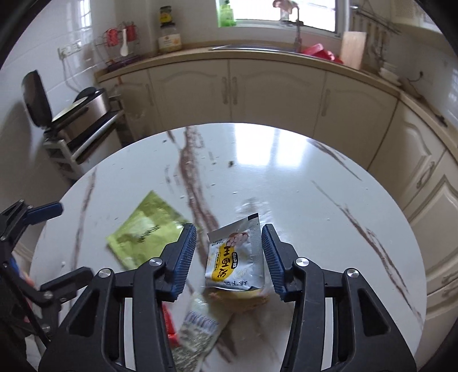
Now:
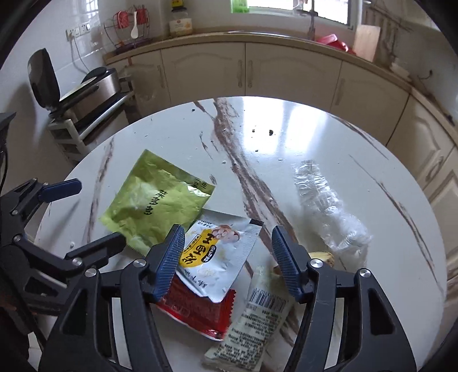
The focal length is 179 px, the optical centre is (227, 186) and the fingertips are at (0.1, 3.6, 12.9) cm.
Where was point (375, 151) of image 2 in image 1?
[346, 172]
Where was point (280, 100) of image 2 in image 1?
[247, 126]
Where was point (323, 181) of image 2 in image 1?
[268, 215]
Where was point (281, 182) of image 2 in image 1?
[230, 216]
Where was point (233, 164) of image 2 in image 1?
[189, 199]
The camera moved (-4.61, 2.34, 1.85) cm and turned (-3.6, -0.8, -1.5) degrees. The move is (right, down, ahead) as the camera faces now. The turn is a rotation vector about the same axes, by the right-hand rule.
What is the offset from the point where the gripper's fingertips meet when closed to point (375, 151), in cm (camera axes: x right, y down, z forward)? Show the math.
In image 1: (346, 172)
Lens distortion: too large to triangulate
Depth: about 19.2 cm
Right of the camera: about 21.9 cm
Down from the camera: about -5.2 cm
Offset = (right, down, depth) - fingertips = (21.9, -5.2, 19.2) - (0.1, 3.6, 12.9) = (21.8, -8.8, 6.3) cm
Between the fingers? no
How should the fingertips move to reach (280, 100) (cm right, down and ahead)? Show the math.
In image 1: (247, 126)
Lens distortion: too large to triangulate
Depth: about 27.3 cm
Right of the camera: about 9.1 cm
Down from the camera: about -14.8 cm
Offset = (right, down, depth) - fingertips = (9.1, -14.8, 27.3) - (0.1, 3.6, 12.9) = (9.0, -18.4, 14.4) cm
Between the fingers? no
